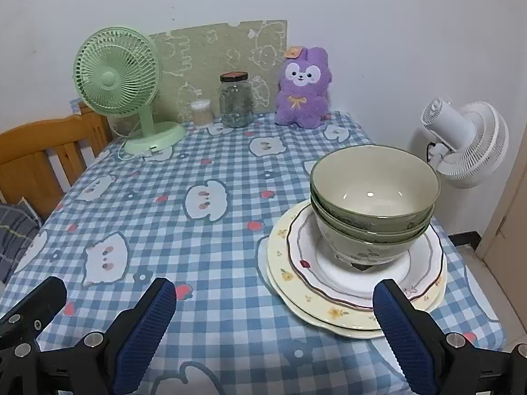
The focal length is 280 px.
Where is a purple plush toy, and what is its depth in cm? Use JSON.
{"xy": [302, 102], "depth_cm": 64.3}
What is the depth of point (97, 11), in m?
0.506
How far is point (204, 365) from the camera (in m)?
0.232
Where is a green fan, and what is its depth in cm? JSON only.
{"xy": [116, 69], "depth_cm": 44.5}
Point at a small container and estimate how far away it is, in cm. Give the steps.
Pixel: (234, 93)
Endpoints: (219, 101), (252, 98)
Span in pixels = sqrt((252 - 219)^2 + (101 - 98)^2) = 33 px
Real span ≈ 8.2 cm
Distance = focal length * real span / span in pixels = 280 * 8.2 / 33 = 69.6 cm
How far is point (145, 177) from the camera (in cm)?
52.2
